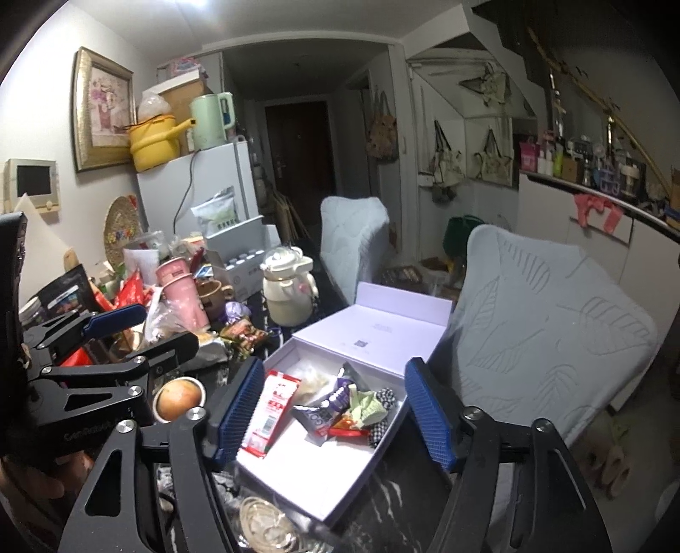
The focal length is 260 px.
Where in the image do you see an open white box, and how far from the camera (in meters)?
(340, 481), 0.264 meters

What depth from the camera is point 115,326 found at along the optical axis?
150 millimetres

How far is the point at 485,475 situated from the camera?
0.159 feet

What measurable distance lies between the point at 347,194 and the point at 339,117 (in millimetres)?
1164

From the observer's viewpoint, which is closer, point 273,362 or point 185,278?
point 273,362

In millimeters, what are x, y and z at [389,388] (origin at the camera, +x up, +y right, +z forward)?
(-146, 80, 365)

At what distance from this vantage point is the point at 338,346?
0.413m

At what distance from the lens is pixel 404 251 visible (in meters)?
2.108

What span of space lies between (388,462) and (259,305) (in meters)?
0.500

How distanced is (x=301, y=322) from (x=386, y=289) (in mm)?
200

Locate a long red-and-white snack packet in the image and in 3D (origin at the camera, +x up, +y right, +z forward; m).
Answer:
(272, 413), at (-0.177, -0.090, 0.342)

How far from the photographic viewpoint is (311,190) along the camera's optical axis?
369.8 cm

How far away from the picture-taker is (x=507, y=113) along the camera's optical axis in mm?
1613

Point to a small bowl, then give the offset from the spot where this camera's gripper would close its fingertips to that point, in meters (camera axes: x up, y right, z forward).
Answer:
[179,398], offset (-0.121, -0.229, 0.180)

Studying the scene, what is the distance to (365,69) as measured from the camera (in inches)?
72.80

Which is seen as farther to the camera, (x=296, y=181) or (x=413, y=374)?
(x=296, y=181)

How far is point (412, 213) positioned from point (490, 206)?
692mm

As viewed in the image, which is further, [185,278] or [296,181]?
[296,181]

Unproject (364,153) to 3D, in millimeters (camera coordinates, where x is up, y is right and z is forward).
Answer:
(1668, 362, 2863)

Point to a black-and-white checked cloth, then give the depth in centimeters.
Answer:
(385, 397), 33.8 centimeters

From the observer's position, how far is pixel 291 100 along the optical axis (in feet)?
9.867

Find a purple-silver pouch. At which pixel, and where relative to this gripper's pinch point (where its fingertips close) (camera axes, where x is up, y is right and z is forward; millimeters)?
(327,409), offset (-120, -11, 194)
